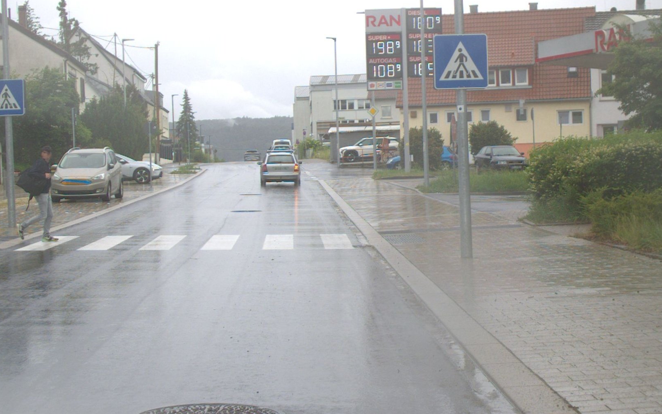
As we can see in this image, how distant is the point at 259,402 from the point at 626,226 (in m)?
13.7

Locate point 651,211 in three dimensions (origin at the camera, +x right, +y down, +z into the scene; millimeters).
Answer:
(4863, 72, 21356)

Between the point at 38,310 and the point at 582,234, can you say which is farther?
the point at 38,310

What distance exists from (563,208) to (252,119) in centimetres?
912

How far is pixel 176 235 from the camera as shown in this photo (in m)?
25.8

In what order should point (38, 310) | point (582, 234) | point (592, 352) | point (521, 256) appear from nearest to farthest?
point (592, 352) < point (521, 256) < point (582, 234) < point (38, 310)

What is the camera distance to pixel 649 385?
8926 mm

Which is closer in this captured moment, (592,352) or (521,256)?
(592,352)

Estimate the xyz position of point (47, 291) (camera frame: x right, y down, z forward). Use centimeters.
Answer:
(-600, 178, 2966)

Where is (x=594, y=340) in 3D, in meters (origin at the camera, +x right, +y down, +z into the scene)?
(2.08, 1.04, 11.10)

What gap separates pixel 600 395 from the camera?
8.73 metres

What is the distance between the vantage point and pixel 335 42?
19515 mm

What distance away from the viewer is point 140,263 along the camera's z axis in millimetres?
29840

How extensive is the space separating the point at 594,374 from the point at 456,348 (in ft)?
6.58

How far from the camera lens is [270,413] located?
8.32m

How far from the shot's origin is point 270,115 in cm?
1958

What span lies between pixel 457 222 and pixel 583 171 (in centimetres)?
271

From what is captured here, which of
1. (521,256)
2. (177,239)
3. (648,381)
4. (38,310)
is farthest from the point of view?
(38,310)

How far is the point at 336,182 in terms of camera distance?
63.9 ft

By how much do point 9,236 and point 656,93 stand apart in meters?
25.7

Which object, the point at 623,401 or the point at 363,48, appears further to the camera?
the point at 363,48

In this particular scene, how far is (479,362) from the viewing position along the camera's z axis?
34.2ft

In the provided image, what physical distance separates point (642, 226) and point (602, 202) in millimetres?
1392
